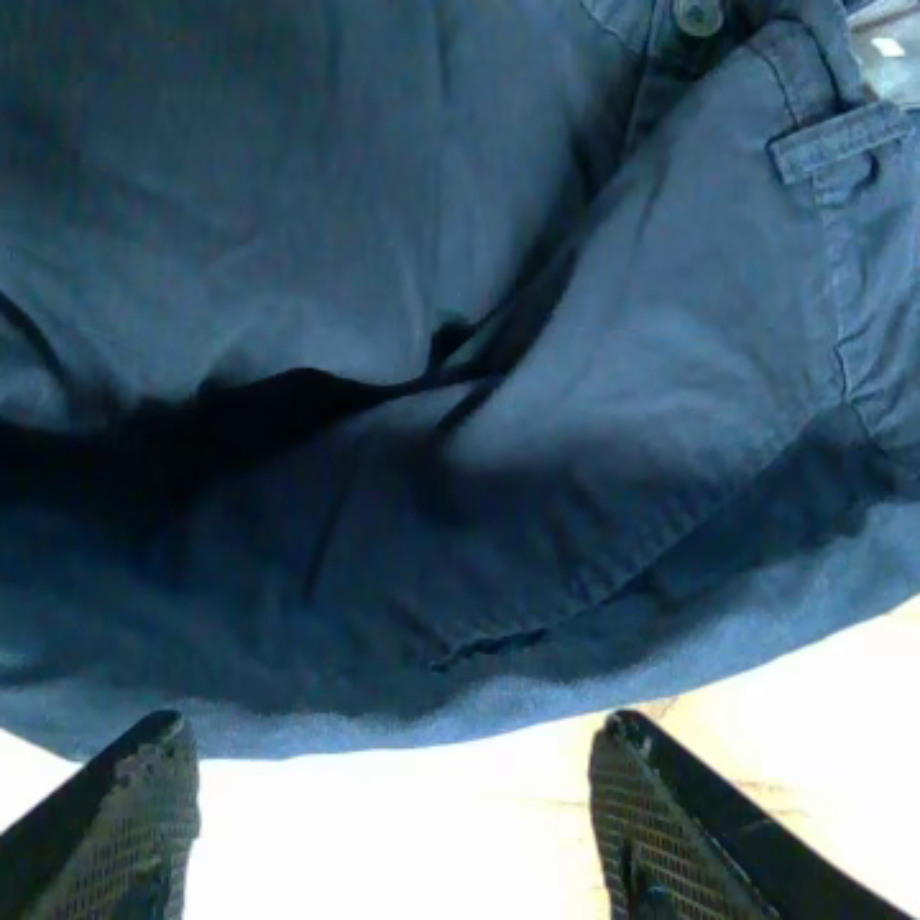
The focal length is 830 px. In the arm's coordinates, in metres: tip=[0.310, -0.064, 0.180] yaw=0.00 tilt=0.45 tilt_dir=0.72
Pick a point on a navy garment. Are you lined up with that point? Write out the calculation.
Navy garment: at (310, 371)
Going straight down, the gripper lands at: (199, 472)
Offset right in the picture ~ 0.037 m
Offset up in the picture ~ 0.033 m
Picture right, in the arm's axes = (cos(yaw), sin(yaw)) = (cos(0.00), sin(0.00)) = (1.000, 0.000)
Picture up, in the arm's axes = (-sin(yaw), cos(yaw)) = (0.000, 1.000)
Move = offset right * picture right + offset up * picture up = 0.037 * (1.000, 0.000) + 0.033 * (0.000, 1.000) = (0.037, 0.033) m
Goal = tip + move = (0.310, -0.064) + (0.037, 0.033) = (0.347, -0.031) m
Distance to move = sqrt(0.037**2 + 0.033**2) = 0.050 m
Lined up (within 0.02 m)? 0.050 >= 0.02, so no
